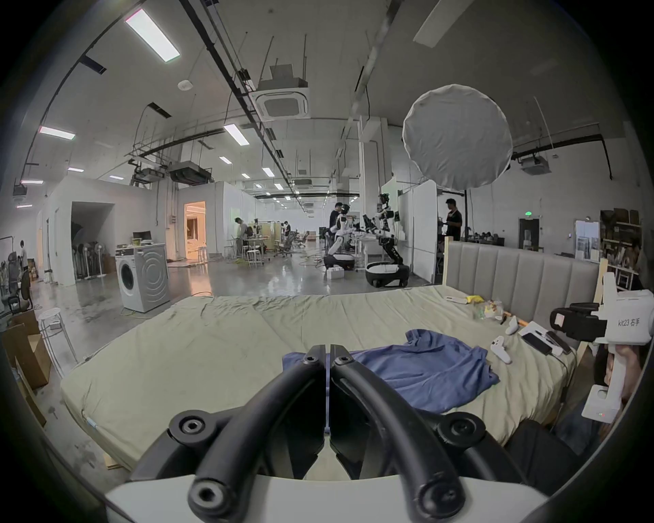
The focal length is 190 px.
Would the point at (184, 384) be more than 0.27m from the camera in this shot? Yes
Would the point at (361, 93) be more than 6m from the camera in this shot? No
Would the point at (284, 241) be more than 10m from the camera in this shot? No
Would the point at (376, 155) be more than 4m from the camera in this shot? Yes
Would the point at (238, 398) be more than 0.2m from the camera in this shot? Yes
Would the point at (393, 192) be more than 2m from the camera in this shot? Yes
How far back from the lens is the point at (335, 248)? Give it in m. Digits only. 4.39
